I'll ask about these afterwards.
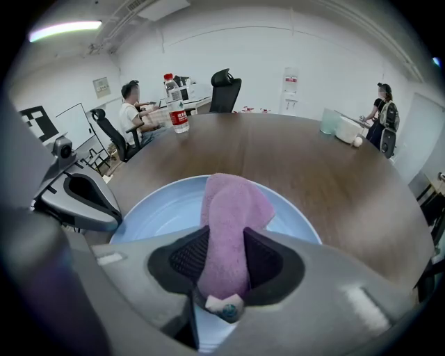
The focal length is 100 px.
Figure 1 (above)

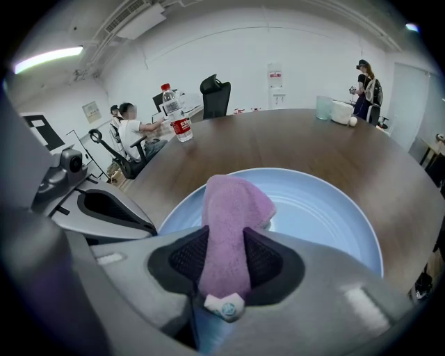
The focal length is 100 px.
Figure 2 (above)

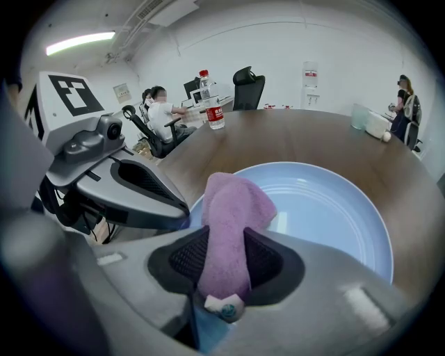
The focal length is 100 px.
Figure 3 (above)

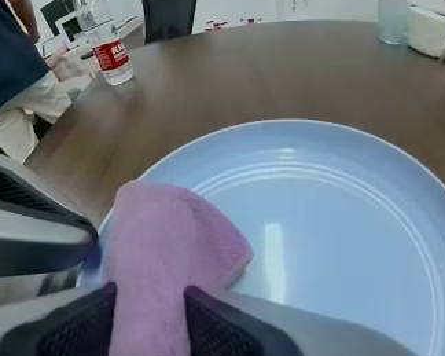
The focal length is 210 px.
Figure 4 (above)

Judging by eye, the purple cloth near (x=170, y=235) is 10 centimetres from the camera.
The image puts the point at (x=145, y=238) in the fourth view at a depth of 10 centimetres.
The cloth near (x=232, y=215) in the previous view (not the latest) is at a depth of 10 centimetres.
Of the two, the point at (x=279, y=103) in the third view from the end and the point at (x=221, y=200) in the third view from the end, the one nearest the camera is the point at (x=221, y=200) in the third view from the end.
